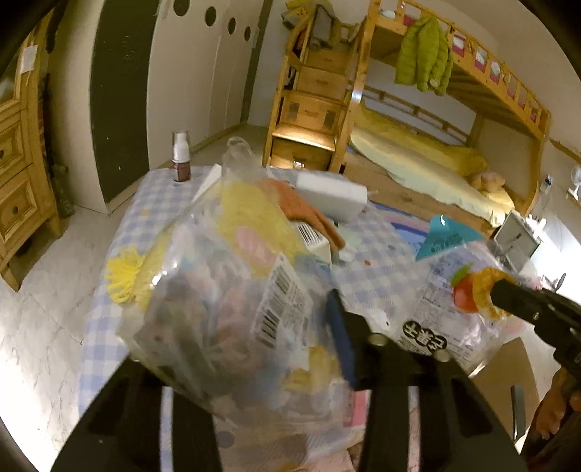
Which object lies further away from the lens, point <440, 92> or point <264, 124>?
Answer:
point <264, 124>
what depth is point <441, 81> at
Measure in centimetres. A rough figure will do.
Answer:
roughly 88 cm
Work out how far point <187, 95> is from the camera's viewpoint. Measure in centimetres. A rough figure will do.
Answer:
roughly 113 cm
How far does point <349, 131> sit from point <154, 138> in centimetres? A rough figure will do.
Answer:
roughly 115 cm
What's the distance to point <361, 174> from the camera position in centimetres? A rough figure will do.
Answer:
roughly 132 cm
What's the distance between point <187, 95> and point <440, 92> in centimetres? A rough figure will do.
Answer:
roughly 167 cm
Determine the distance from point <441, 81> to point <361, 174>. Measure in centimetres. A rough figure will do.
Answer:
roughly 89 cm
